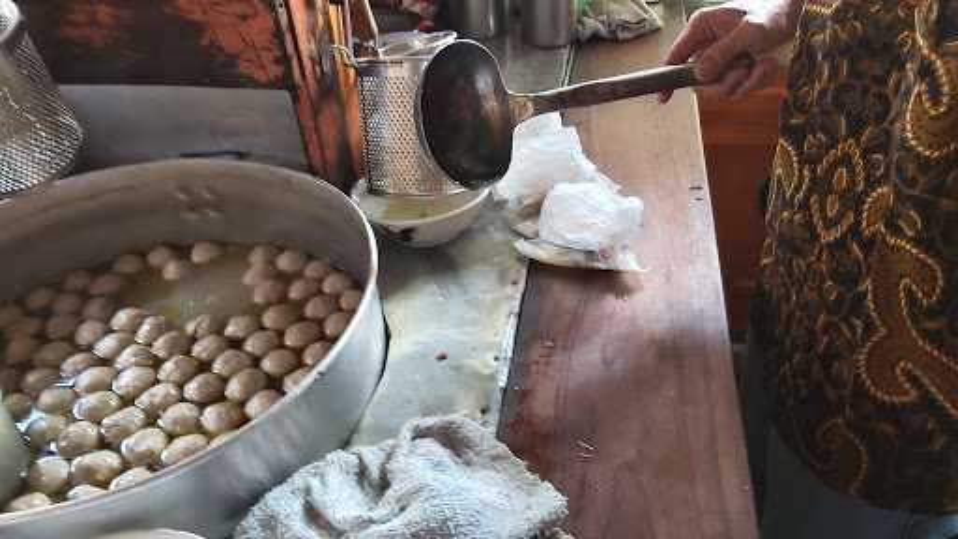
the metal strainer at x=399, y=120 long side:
15 cm.
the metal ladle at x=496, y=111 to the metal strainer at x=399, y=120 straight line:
10 cm.
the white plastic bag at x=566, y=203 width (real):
11 cm.
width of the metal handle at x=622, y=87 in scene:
2 cm.
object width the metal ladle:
12 cm.
